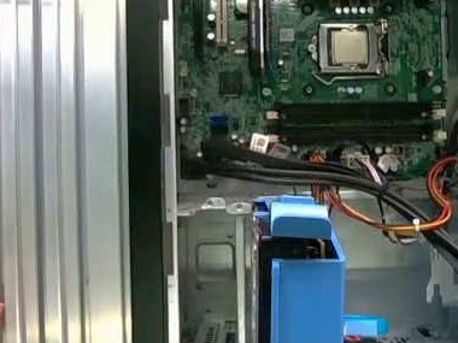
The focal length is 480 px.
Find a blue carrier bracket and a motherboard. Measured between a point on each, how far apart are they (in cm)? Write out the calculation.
Blue carrier bracket: pixel (307, 285), depth ≈ 12.5 cm
Motherboard: pixel (310, 23), depth ≈ 43.4 cm
Offset across the image ≈ 17.0 cm
Depth offset = 43.4 − 12.5 = 30.9 cm
Distance = √(offset across the image² + depth offset²) = √(17.0² + 30.9²) = 35.3 cm
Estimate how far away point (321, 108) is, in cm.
42.9
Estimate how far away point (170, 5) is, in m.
0.287
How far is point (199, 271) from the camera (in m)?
0.443
